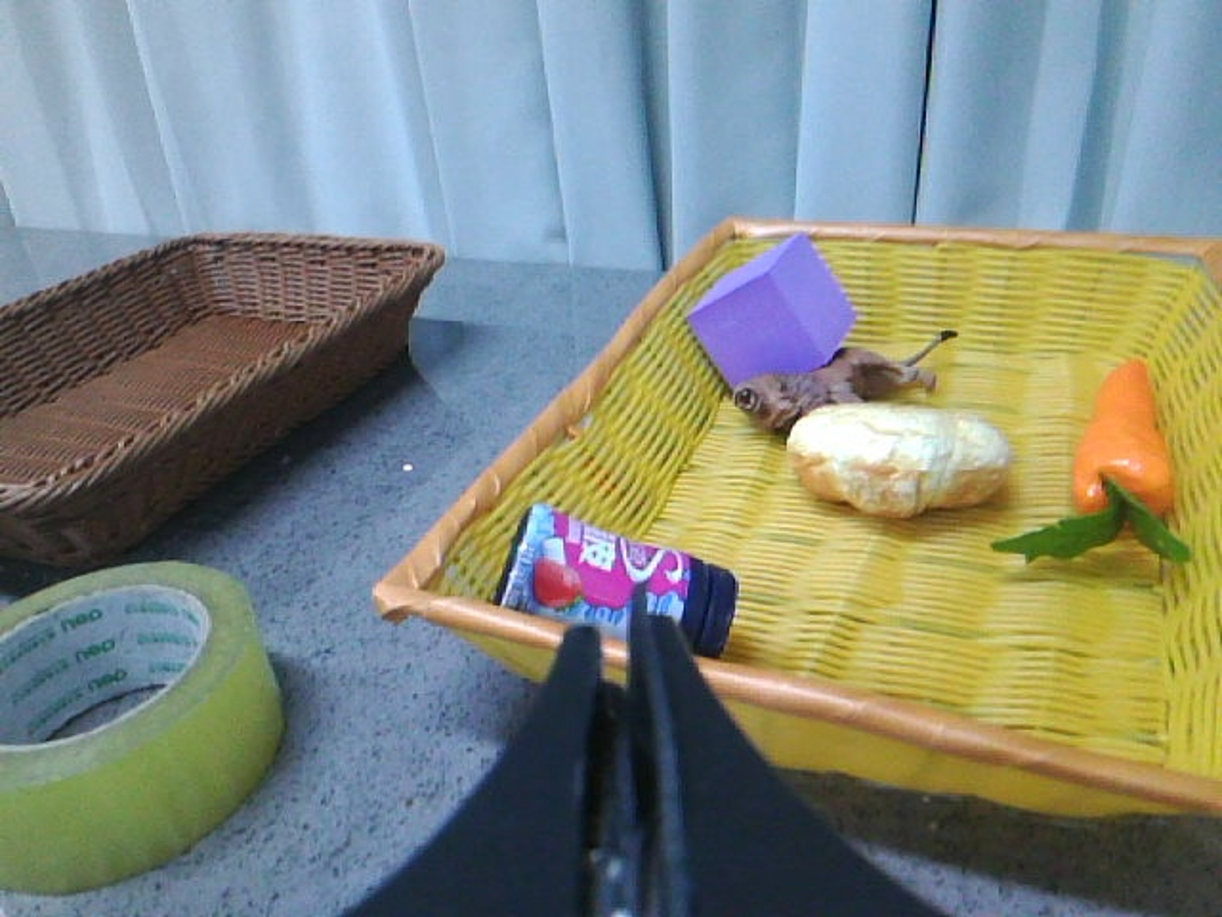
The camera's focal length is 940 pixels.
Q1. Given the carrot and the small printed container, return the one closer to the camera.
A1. small printed container

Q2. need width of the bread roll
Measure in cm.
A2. 4.9

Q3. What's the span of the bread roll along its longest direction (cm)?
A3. 9.4

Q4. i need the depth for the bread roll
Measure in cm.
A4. 39.6

